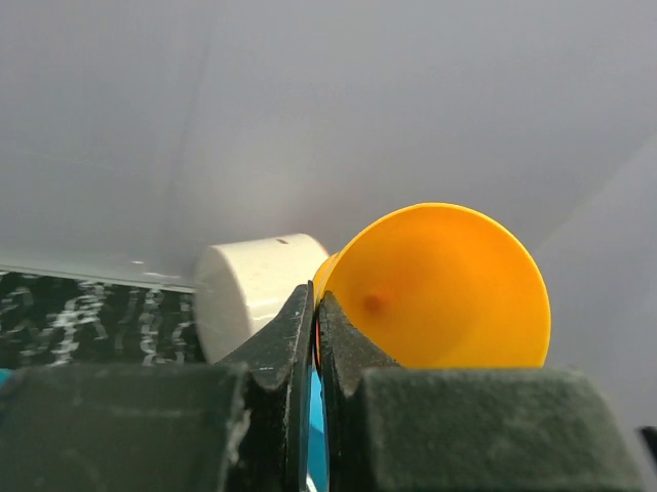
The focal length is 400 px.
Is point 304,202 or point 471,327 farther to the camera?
point 304,202

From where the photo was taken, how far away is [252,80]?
57.5 cm

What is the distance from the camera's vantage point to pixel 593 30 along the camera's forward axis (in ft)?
1.981

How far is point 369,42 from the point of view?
565 mm

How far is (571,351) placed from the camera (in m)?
0.792

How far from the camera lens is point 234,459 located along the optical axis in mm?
38

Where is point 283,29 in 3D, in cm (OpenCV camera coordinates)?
(-5.0, -29.5, 53.5)

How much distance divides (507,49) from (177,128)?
20.28 inches

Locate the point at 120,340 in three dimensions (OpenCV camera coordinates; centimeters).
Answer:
(-34.4, 15.8, 68.6)

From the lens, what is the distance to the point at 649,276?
0.689 metres

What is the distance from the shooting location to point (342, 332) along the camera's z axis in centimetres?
10.3

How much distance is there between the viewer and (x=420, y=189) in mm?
768

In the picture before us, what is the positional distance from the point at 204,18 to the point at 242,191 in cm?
27.4

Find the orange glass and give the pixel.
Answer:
[451, 288]

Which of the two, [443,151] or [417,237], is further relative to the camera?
[443,151]

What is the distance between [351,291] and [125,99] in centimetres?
52.1

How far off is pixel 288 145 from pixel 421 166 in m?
0.248

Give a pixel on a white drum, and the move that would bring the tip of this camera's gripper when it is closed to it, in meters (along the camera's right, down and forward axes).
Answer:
(246, 288), offset (-0.099, 0.035, 0.400)

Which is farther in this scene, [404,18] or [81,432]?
[404,18]
